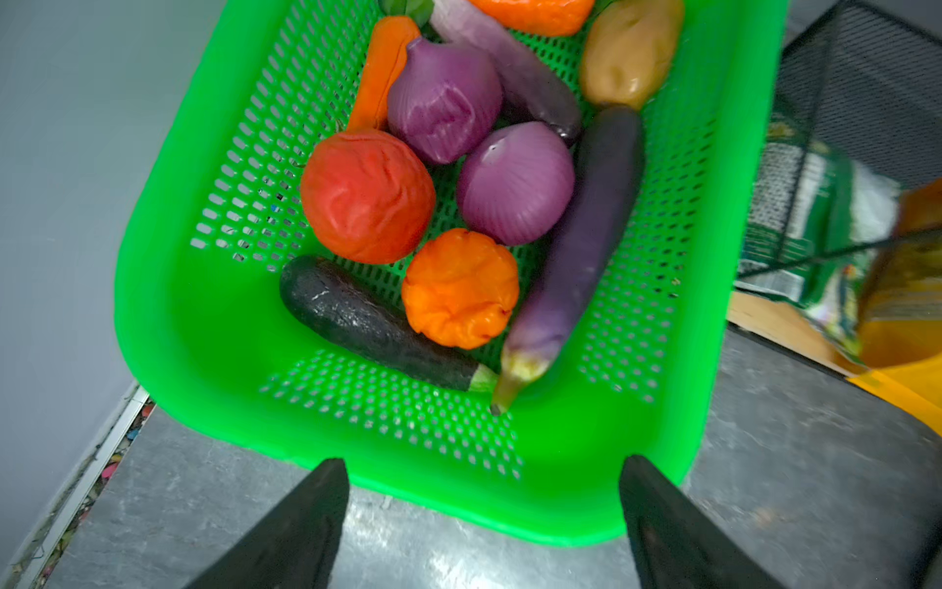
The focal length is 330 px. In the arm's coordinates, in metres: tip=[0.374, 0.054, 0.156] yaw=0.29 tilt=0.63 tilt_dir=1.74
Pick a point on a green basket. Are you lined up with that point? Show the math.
Green basket: pixel (169, 327)
Where the gripper would land, going straight down: (458, 414)
Error right in the picture ≈ -0.129 m
Error up in the picture ≈ 0.044 m
Picture right, in the arm's axes = (cos(yaw), sin(yaw)) = (cos(0.29), sin(0.29)) = (0.958, 0.286)
Picture up, in the arm's axes = (-sin(yaw), cos(yaw)) = (-0.286, 0.958)
Move = error right * picture right + error up * picture up = -0.129 * (0.958, 0.286) + 0.044 * (-0.286, 0.958) = (-0.136, 0.005) m
Goal = tip + move = (0.374, 0.054) + (-0.136, 0.005) = (0.238, 0.059) m
Distance to move = sqrt((-0.136)^2 + 0.005^2) = 0.136 m
Lined up (within 0.02 m)? 0.136 >= 0.02, so no
